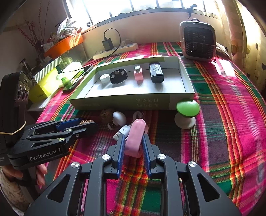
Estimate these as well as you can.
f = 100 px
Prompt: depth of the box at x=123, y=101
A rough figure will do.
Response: I'd estimate 6 inches.

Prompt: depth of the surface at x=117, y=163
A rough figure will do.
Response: I'd estimate 3 inches.

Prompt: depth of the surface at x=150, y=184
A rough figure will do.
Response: I'd estimate 4 inches.

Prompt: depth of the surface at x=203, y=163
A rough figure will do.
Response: I'd estimate 4 inches.

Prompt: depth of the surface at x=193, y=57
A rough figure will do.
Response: I'd estimate 10 inches.

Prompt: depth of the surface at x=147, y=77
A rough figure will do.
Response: I'd estimate 9 inches.

